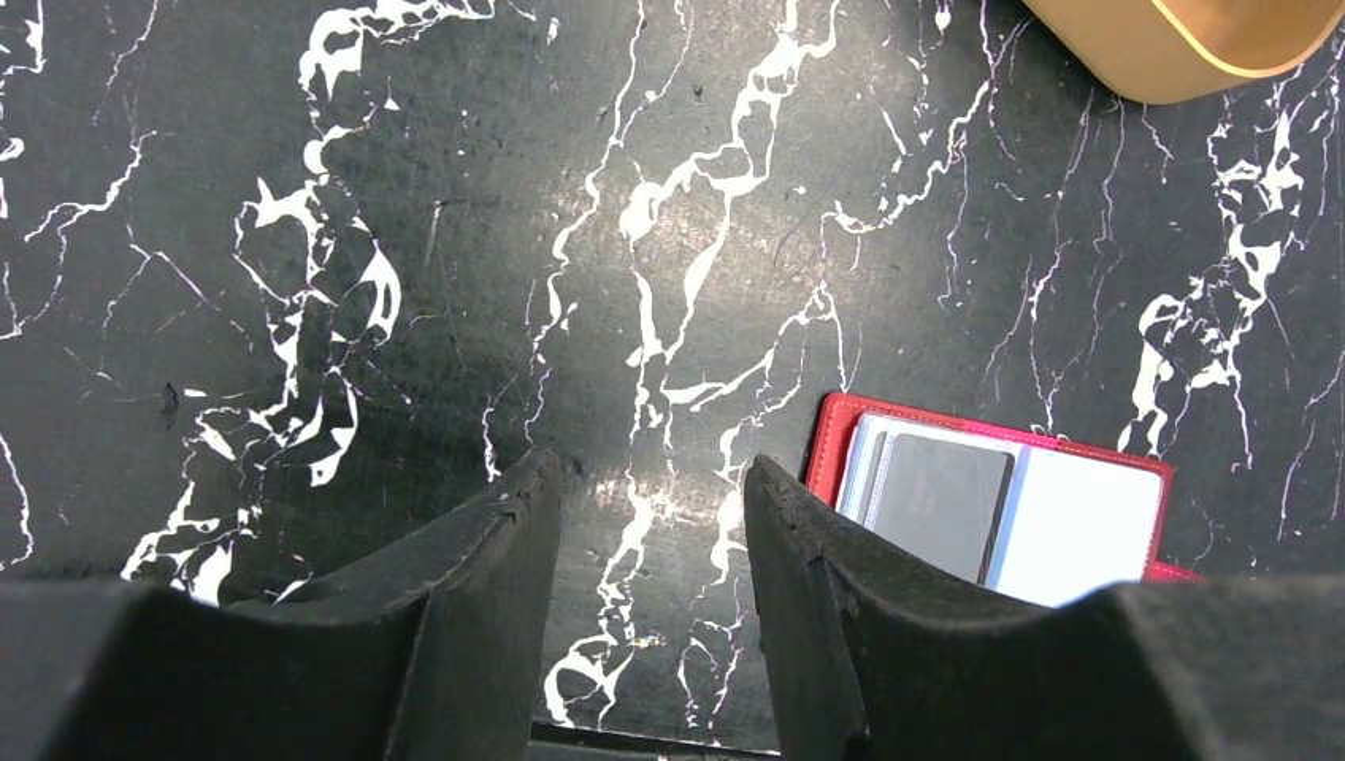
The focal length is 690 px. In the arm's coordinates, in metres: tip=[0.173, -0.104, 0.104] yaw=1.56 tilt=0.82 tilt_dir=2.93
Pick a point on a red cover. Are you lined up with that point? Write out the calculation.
Red cover: pixel (843, 405)
Spot straight below the gripper: (597, 418)
Gap right in the image ≈ 0.089 m
Gap up in the image ≈ 0.004 m
Image right, in the arm's axes = (cos(yaw), sin(yaw)) = (cos(1.56), sin(1.56)) = (0.011, 1.000)
Image up, in the arm's axes = (-sin(yaw), cos(yaw)) = (-1.000, 0.011)
Move = gap right · image right + gap up · image up = 0.089 · (0.011, 1.000) + 0.004 · (-1.000, 0.011) = (-0.003, 0.089) m
Target = tip + move = (0.173, -0.104) + (-0.003, 0.089) = (0.170, -0.015) m
Length of the move = √((-0.003)² + 0.089²) = 0.089 m
Lined up (within 0.02 m)? 0.089 ≥ 0.02, so no
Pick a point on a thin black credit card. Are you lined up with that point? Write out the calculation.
Thin black credit card: pixel (946, 479)
Spot straight below the gripper: (597, 418)
Gap right in the image ≈ 0.126 m
Gap up in the image ≈ -0.024 m
Image right, in the arm's axes = (cos(yaw), sin(yaw)) = (cos(1.56), sin(1.56)) = (0.011, 1.000)
Image up, in the arm's axes = (-sin(yaw), cos(yaw)) = (-1.000, 0.011)
Move = gap right · image right + gap up · image up = 0.126 · (0.011, 1.000) + (-0.024) · (-1.000, 0.011) = (0.025, 0.126) m
Target = tip + move = (0.173, -0.104) + (0.025, 0.126) = (0.198, 0.022) m
Length of the move = √(0.025² + 0.126²) = 0.128 m
Lined up (within 0.02 m)? 0.128 ≥ 0.02, so no
